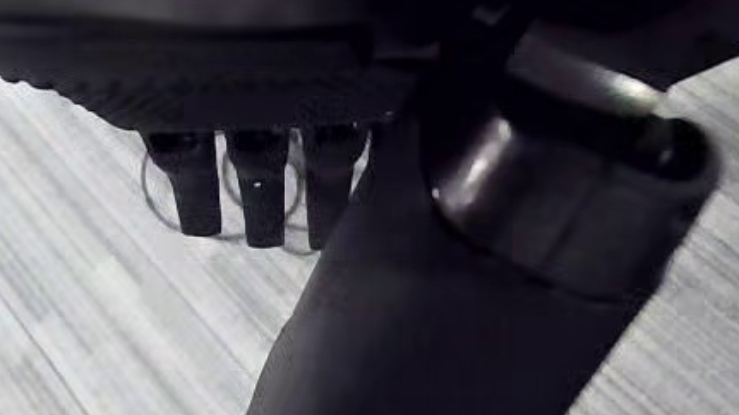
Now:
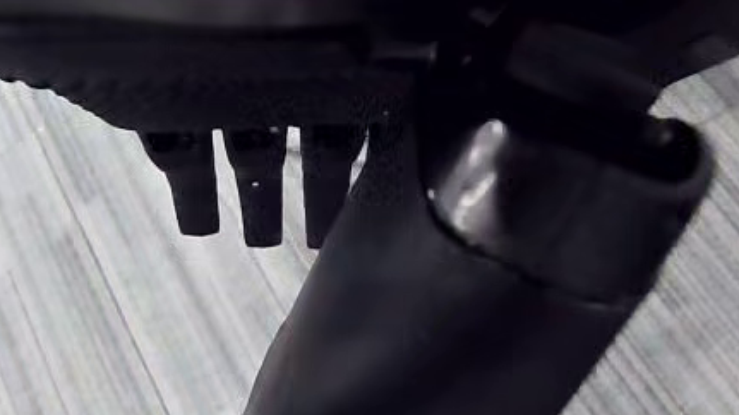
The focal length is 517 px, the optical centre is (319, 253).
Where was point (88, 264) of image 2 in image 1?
[52, 382]
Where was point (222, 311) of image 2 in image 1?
[197, 398]
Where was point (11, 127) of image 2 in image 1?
out of view
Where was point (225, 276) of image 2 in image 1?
[193, 363]
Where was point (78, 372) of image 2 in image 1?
out of view
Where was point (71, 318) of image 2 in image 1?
out of view
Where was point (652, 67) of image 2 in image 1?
on the gripper
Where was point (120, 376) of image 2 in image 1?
out of view
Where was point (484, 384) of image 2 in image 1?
on the gripper
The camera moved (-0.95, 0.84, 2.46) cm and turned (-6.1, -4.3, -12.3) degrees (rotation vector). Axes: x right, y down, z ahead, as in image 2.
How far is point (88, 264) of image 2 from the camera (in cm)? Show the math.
Match in image 1: (52, 382)
Lens distortion: small
With the camera's turn undone = (52, 382) rotated by (6.1, 4.3, 12.3) degrees = (88, 269)
Disparity in y = 269 - 264 = 5 px, too small to triangulate
Estimated depth ≈ 71.1 cm
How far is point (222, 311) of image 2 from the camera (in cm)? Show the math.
Match in image 1: (197, 398)
Lens distortion: small
With the camera's turn undone = (197, 398) rotated by (6.1, 4.3, 12.3) degrees = (218, 315)
Disparity in x = 218 - 222 = -4 px, too small to triangulate
Estimated depth ≈ 66.4 cm
